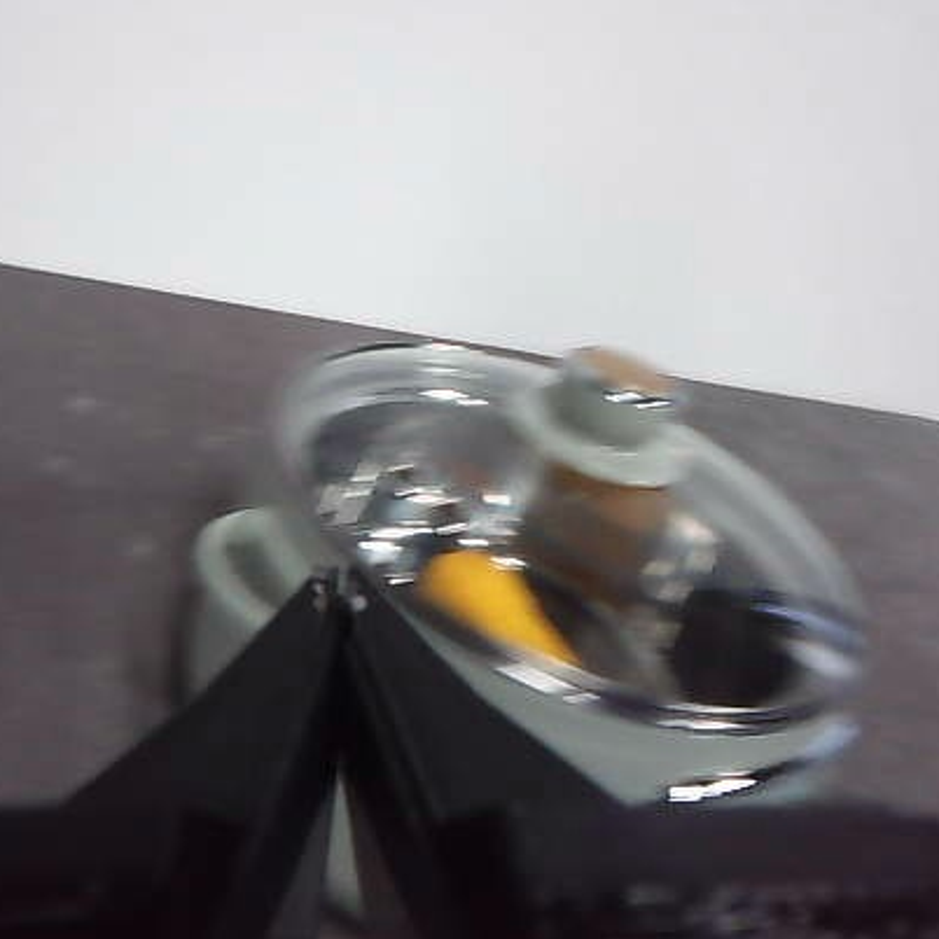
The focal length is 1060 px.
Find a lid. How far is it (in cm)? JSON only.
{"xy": [473, 529], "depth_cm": 50.5}
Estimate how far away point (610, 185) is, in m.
0.908
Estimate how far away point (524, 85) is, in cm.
83.9
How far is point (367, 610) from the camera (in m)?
0.117
